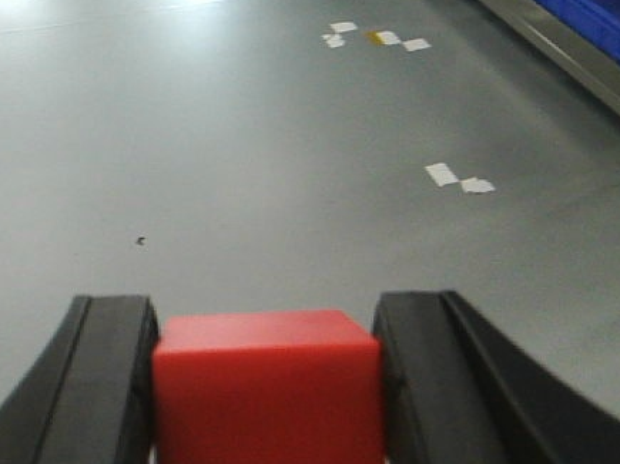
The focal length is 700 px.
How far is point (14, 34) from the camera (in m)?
1.997
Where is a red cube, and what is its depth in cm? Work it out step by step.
Location: (270, 404)
Edge pixels: (157, 420), (381, 411)
Size in pixels = √((381 − 157)² + (420 − 411)²) = 224 px
Real size ≈ 3.3 cm
Depth = focal length × real size / size in pixels = 700 × 3.3 / 224 = 10.3 cm
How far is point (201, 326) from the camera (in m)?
0.114
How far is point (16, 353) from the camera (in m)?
1.242
